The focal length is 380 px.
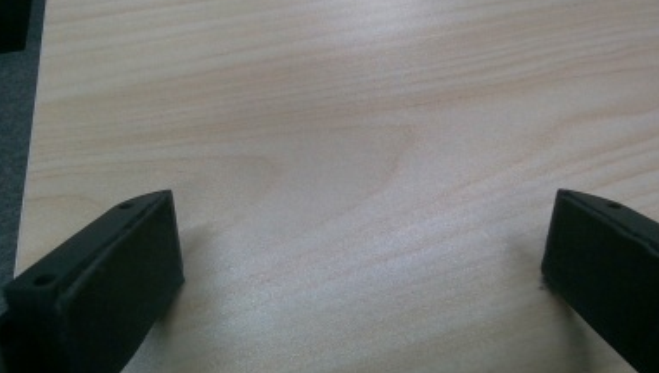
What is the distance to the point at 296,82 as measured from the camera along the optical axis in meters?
0.121

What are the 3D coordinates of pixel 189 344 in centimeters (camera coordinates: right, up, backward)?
(-3.3, -3.7, -8.6)

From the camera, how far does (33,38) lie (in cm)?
91.3

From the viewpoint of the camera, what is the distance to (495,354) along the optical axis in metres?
0.087

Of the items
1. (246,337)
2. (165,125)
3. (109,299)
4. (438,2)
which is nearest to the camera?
(109,299)

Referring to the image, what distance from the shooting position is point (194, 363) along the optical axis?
0.085 m

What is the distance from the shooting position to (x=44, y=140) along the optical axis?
109 millimetres

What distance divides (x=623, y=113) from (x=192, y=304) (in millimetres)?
139

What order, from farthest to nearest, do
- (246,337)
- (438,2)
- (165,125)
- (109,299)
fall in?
(438,2), (165,125), (246,337), (109,299)

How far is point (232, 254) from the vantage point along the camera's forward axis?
9.6 cm

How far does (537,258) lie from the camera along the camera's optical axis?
3.84 inches

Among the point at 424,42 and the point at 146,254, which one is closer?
the point at 146,254

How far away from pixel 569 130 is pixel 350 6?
0.086m

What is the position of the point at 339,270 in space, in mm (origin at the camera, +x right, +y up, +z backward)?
(3, -21, -95)

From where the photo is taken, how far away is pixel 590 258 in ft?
0.240

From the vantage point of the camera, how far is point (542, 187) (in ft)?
0.349

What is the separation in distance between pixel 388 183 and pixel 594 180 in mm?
59

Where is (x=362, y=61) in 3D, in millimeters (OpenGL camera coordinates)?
(11, 42, -125)

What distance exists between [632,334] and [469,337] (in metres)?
0.032

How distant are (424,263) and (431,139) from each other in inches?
1.50

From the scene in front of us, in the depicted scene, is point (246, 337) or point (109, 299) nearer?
point (109, 299)

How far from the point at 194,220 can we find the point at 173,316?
0.025 m
